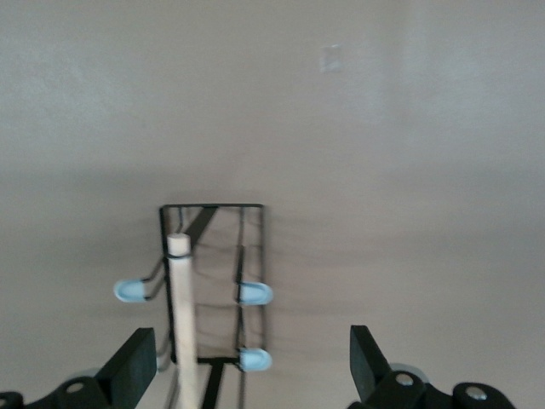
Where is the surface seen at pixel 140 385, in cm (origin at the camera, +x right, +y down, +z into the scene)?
(-5.5, 7.3, 13.4)

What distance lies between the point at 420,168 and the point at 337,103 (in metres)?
0.133

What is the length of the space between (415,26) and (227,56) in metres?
0.216

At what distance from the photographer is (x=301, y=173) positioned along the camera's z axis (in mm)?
411

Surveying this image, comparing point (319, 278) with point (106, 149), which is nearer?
point (106, 149)

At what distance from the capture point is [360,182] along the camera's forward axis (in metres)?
0.416

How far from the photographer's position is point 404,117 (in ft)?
1.303

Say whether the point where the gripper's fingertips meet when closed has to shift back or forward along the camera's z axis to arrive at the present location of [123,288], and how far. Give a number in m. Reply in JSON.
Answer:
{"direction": "forward", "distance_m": 0.115}

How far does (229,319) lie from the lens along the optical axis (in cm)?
45.9

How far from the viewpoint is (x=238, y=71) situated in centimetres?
38.1

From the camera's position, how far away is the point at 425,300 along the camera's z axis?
458 mm

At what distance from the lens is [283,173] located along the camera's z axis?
41.1cm

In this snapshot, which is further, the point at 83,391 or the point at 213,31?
the point at 213,31

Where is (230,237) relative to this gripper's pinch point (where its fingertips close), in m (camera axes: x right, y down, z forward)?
(-0.048, -0.024, 0.266)

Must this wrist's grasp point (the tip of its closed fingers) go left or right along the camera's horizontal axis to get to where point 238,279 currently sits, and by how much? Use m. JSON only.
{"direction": "left", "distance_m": 0.037}

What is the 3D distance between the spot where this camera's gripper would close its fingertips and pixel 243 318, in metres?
0.310

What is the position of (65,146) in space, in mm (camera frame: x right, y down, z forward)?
(-255, -74, 397)

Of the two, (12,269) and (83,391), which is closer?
(83,391)

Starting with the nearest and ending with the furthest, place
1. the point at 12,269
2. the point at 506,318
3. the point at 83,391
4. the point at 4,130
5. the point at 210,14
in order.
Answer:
the point at 83,391, the point at 210,14, the point at 4,130, the point at 12,269, the point at 506,318

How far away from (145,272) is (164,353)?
127mm

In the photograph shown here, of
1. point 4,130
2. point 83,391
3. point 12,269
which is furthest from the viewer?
point 12,269

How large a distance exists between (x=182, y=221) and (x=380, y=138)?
0.269 m

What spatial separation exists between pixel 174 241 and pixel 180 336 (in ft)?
0.279

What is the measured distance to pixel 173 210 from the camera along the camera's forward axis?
419 mm

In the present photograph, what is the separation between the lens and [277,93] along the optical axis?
1.271 ft

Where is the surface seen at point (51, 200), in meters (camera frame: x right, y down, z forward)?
(-0.282, -0.010, 0.413)

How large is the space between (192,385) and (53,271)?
27.6 centimetres
